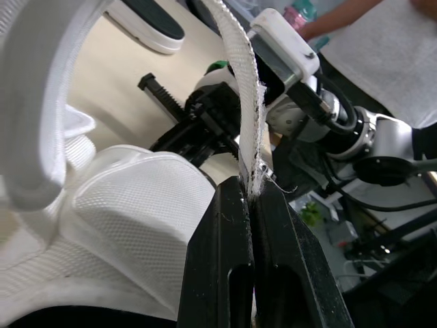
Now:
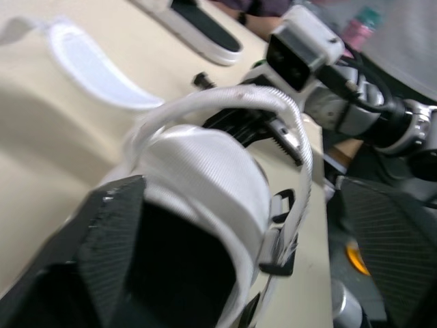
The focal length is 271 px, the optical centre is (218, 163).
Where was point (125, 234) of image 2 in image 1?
on the gripper
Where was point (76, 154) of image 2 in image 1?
out of view
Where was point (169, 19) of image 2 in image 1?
out of view
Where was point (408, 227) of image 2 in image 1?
on the gripper
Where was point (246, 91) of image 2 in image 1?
moved
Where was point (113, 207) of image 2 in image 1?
on the gripper
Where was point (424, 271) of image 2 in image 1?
on the gripper
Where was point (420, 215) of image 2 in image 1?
on the gripper
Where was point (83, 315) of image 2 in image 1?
on the gripper
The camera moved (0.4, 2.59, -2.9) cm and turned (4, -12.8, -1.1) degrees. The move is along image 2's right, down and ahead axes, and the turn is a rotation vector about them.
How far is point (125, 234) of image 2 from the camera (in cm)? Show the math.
In image 1: it moves with the camera, so can't triangulate
Estimated depth ~ 8.1 cm
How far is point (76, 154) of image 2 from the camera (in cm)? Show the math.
In image 1: out of view, so can't triangulate
Estimated depth ~ 17.0 cm
